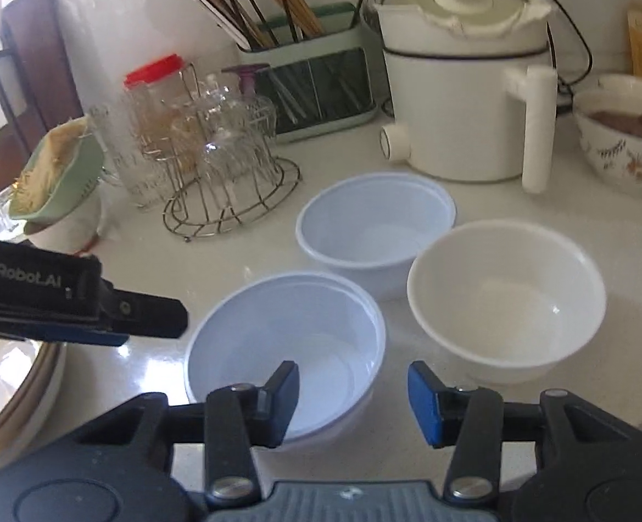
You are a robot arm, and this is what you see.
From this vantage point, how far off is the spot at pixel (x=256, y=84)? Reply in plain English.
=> The depth of the spot at pixel (x=256, y=84) is 49.5 centimetres.
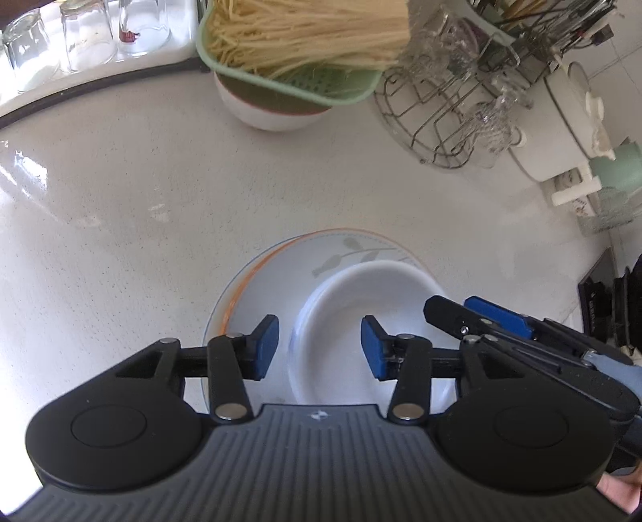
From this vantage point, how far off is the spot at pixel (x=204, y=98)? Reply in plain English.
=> The depth of the spot at pixel (x=204, y=98) is 25.1 centimetres.
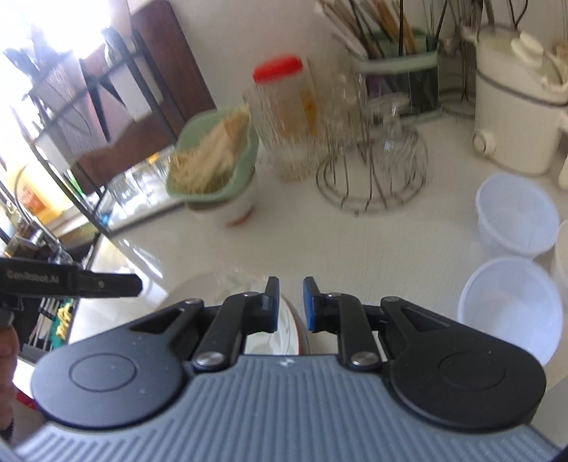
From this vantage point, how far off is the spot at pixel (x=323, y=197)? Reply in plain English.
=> The depth of the spot at pixel (x=323, y=197) is 38.0 centimetres.
